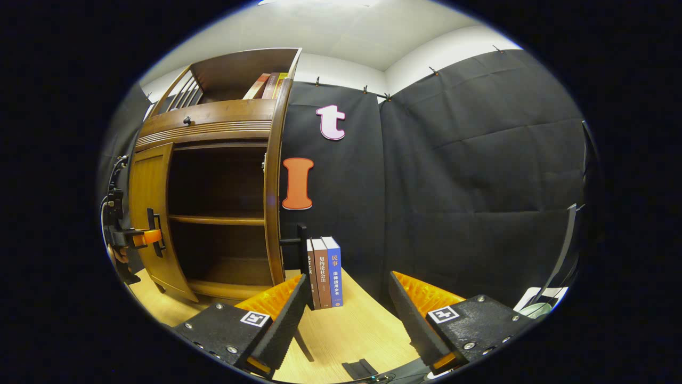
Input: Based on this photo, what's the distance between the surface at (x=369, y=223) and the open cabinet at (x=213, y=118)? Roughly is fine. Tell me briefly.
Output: Roughly 1039 millimetres in a straight line.
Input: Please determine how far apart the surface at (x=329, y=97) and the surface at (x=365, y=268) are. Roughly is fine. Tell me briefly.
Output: Around 1417 millimetres.
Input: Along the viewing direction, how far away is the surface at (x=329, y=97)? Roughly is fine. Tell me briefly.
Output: Maybe 1076 millimetres.
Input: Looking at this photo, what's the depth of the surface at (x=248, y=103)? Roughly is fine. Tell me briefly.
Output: About 383 millimetres from the camera.
